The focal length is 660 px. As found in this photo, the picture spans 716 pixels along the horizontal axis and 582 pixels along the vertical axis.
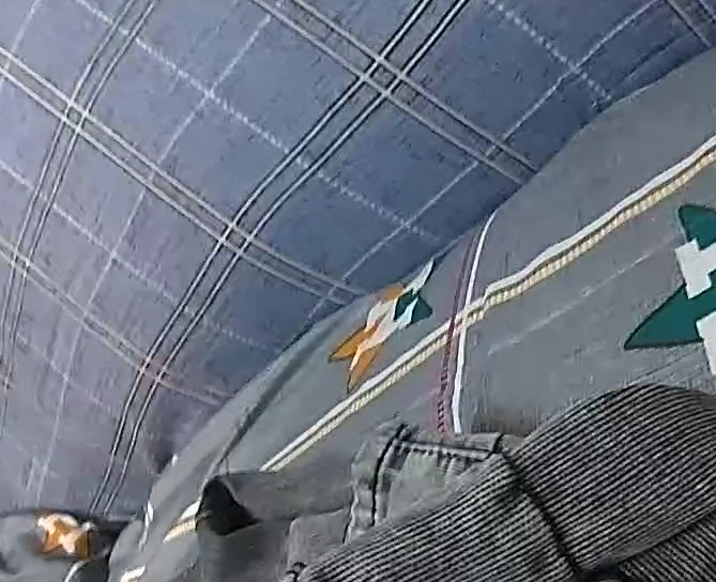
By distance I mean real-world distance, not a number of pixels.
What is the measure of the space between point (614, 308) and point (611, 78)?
0.176m

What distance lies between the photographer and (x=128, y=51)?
418 mm

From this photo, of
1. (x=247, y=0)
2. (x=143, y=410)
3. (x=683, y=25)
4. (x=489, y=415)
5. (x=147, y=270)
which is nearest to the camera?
(x=489, y=415)

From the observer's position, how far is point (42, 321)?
0.561 m

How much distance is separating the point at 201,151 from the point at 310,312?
147 mm

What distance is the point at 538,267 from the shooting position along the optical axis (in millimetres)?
312

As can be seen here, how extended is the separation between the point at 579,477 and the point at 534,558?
0.85 inches

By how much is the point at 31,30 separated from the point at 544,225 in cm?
38.3

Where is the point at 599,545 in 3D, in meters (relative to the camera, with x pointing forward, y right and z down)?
(0.134, 0.056, 0.055)

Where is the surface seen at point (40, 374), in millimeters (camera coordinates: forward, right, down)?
(596, -313, 66)

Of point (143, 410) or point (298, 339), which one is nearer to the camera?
point (298, 339)

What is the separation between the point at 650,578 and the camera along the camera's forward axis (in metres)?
0.134

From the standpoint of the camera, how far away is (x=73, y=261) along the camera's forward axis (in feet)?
1.695

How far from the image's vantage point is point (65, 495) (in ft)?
2.251

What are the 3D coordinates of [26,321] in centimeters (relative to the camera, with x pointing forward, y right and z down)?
(56.7, -30.9, 1.1)

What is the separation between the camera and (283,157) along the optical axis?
1.408 ft

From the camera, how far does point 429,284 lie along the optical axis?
411 millimetres

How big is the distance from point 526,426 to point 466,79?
0.217 meters

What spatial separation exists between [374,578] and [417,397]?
194 millimetres

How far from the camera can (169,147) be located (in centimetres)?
44.5

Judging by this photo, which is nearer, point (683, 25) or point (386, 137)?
point (683, 25)

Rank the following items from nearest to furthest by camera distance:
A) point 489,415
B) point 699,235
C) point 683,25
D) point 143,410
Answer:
point 699,235, point 489,415, point 683,25, point 143,410
